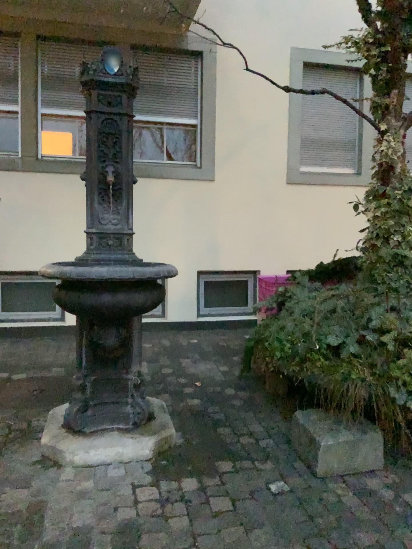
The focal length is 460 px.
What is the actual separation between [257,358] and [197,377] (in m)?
0.61

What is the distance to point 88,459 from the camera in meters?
2.31

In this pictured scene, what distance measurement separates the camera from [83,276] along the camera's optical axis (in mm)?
2016

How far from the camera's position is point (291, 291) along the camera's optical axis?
10.8 ft

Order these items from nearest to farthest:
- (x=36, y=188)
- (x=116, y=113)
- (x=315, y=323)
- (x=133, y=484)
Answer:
(x=133, y=484), (x=116, y=113), (x=315, y=323), (x=36, y=188)

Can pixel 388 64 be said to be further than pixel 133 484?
Yes

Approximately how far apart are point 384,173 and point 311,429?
1.82 meters

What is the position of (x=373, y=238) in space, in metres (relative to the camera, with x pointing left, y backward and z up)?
(-1.17, -3.19, 0.21)

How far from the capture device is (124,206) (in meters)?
2.55

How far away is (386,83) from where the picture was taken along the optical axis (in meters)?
3.02

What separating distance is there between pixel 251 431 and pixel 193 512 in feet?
2.78

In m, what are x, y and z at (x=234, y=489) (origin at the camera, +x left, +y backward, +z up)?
(-0.13, -2.14, -1.03)

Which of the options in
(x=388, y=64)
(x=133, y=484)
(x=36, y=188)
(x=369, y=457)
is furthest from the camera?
(x=36, y=188)

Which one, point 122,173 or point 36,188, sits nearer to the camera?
point 122,173

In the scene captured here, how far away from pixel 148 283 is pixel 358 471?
4.66 ft

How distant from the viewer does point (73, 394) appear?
8.31 feet

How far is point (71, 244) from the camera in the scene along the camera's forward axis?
4836 mm

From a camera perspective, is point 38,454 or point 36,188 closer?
point 38,454

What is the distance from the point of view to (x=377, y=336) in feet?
8.18

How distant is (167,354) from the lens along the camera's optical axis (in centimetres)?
418

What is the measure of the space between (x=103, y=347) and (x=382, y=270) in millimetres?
1814

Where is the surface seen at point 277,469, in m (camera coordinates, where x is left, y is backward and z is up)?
(-0.36, -2.31, -1.02)

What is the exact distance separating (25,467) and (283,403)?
1656mm
